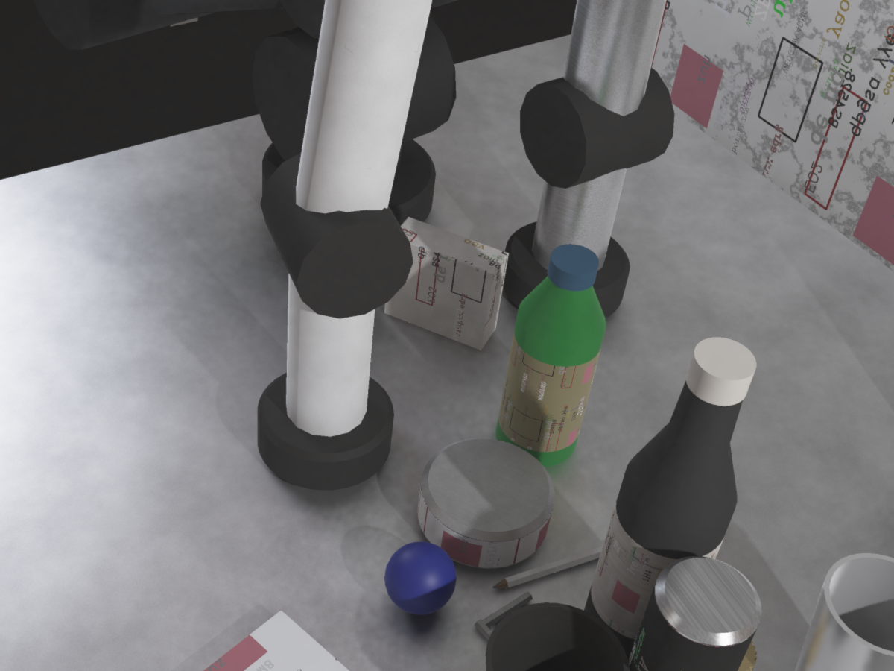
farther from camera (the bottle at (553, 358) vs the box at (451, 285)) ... box
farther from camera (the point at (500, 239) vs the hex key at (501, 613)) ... point at (500, 239)
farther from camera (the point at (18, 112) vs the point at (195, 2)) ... point at (18, 112)
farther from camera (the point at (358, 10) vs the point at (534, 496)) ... point at (534, 496)
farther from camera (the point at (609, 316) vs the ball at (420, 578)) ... point at (609, 316)
